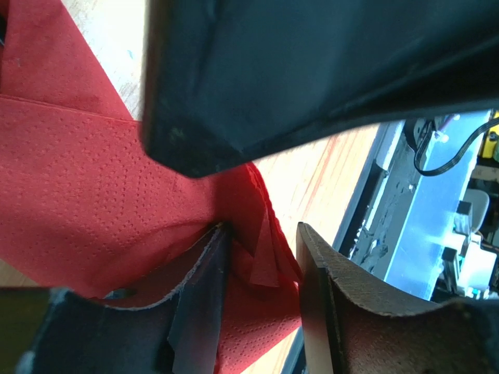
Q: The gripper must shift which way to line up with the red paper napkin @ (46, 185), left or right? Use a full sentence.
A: In this image, the red paper napkin @ (46, 185) sits on the gripper's left.
